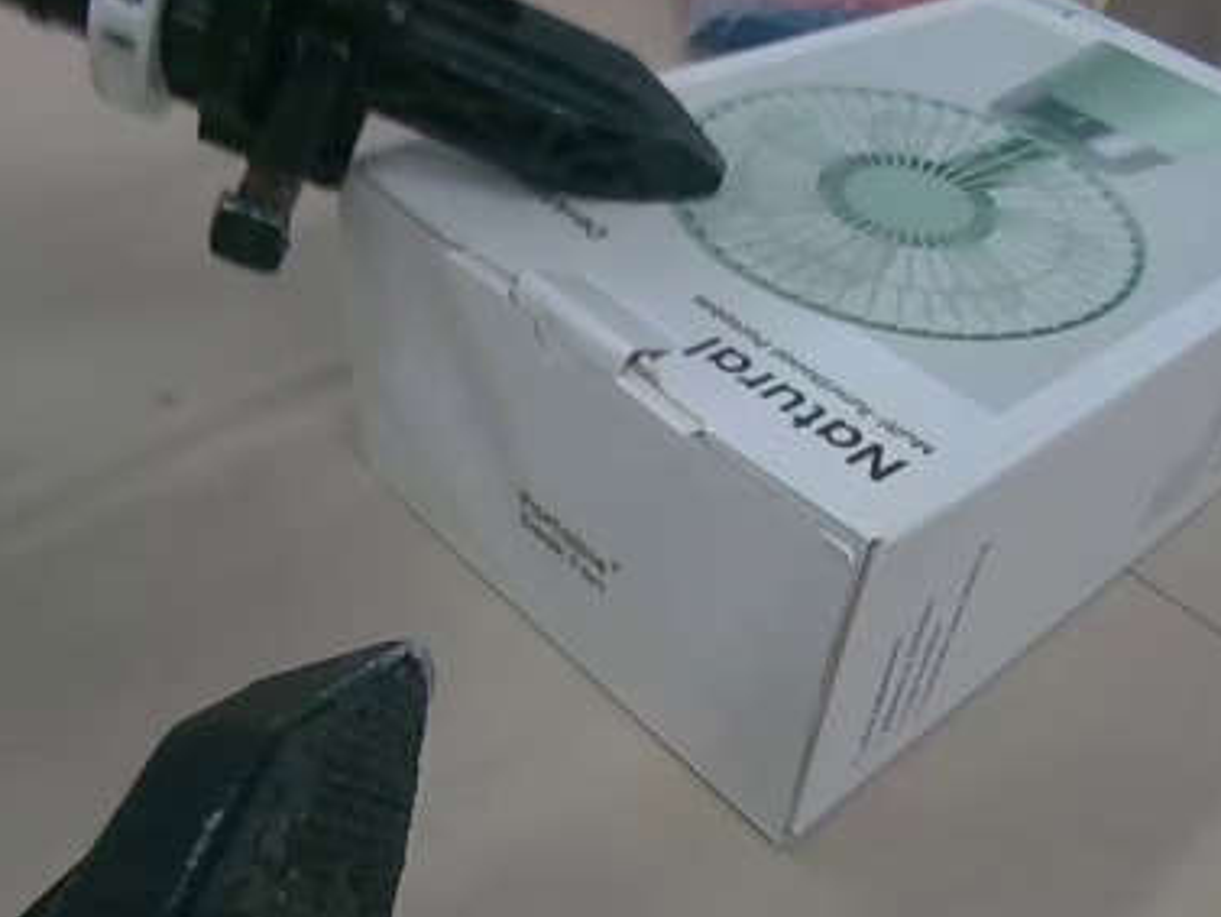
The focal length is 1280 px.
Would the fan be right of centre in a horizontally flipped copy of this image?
no
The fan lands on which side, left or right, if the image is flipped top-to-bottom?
right
